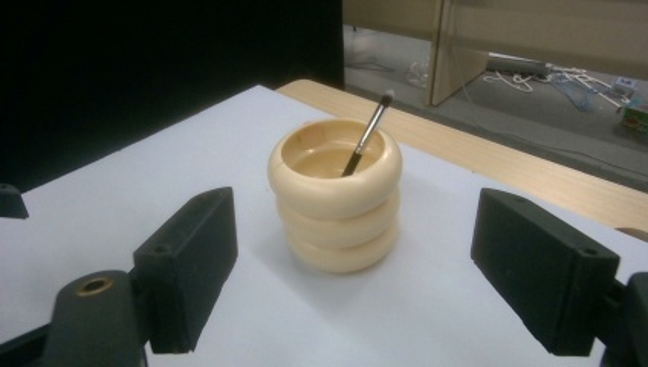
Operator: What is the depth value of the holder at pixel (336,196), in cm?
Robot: It's about 21.9 cm away.
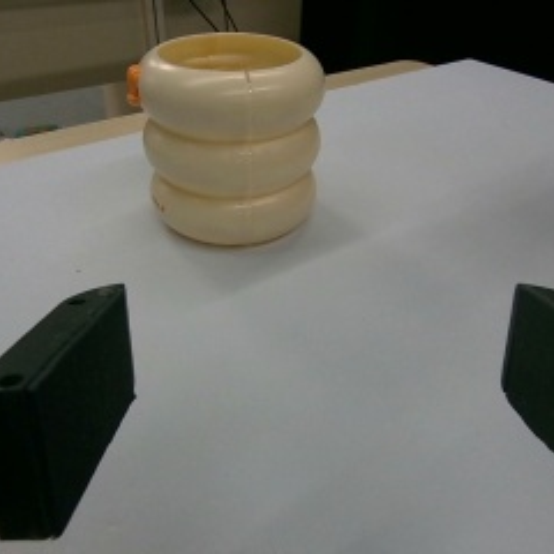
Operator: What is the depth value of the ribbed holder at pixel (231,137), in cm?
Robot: It's about 24.9 cm away.
